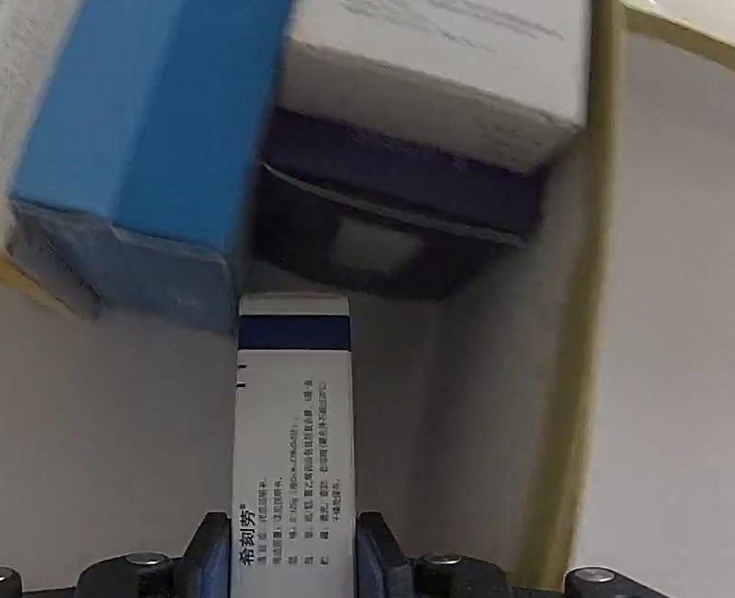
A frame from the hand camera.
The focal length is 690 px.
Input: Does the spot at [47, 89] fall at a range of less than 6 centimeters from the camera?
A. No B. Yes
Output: A
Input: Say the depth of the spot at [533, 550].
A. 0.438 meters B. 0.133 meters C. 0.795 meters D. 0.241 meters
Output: B
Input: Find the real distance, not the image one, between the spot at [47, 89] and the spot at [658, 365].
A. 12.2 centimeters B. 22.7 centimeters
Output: B
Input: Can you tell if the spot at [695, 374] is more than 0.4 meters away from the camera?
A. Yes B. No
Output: B
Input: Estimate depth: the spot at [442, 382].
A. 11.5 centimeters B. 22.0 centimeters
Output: B
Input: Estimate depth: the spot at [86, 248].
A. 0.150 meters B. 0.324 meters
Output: A
